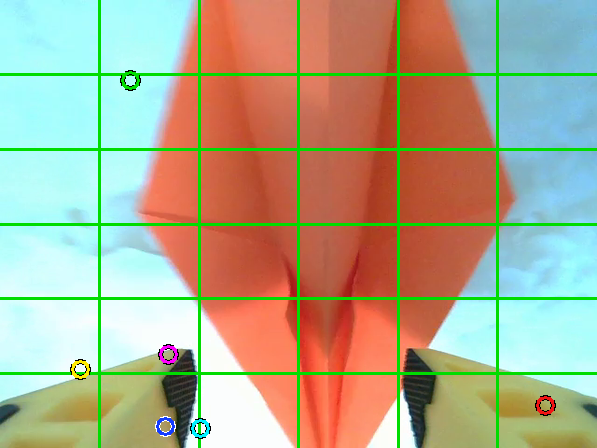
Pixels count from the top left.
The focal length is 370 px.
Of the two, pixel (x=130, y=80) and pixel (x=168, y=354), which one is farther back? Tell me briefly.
For pixel (x=130, y=80) versus pixel (x=168, y=354), the deeper object is pixel (x=130, y=80).
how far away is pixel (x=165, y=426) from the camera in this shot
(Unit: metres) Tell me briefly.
In this image, the depth of pixel (x=165, y=426) is roughly 0.076 m.
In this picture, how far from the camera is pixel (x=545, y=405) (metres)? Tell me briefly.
The range from the camera to pixel (x=545, y=405) is 0.064 m.
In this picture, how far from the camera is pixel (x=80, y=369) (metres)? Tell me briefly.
From where the picture was taken, pixel (x=80, y=369) is about 0.153 m away.
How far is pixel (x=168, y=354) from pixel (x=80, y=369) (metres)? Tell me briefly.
The 3D distance between pixel (x=168, y=354) and pixel (x=80, y=369) comes to 0.096 m.
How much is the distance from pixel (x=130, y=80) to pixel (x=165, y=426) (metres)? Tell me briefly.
Measured point to point, pixel (x=130, y=80) and pixel (x=165, y=426) are 0.126 m apart.
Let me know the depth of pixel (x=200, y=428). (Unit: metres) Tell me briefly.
From the viewpoint of this photo, pixel (x=200, y=428) is 0.151 m away.
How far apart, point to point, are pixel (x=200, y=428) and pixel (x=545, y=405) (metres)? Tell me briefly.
From pixel (x=200, y=428) to pixel (x=545, y=405) it is 0.132 m.
